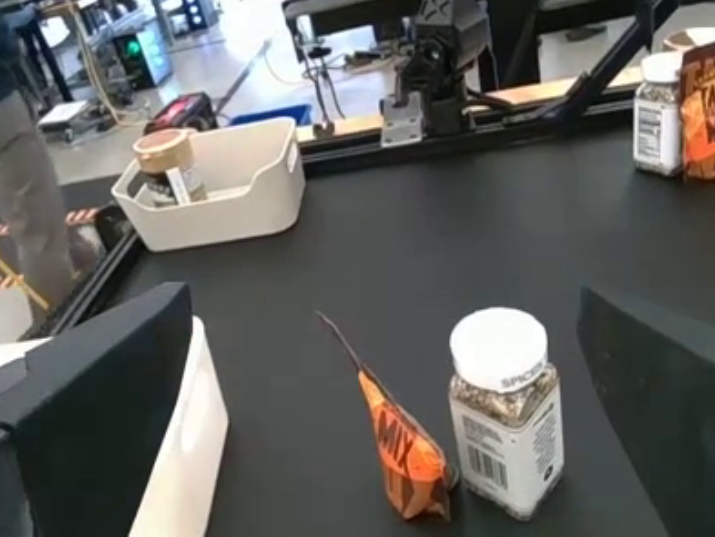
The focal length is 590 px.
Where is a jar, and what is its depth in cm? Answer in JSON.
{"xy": [506, 410], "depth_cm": 27.2}
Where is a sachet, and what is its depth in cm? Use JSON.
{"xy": [397, 446], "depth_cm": 31.2}
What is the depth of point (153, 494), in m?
0.303
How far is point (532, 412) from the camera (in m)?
0.275
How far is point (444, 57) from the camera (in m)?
0.647
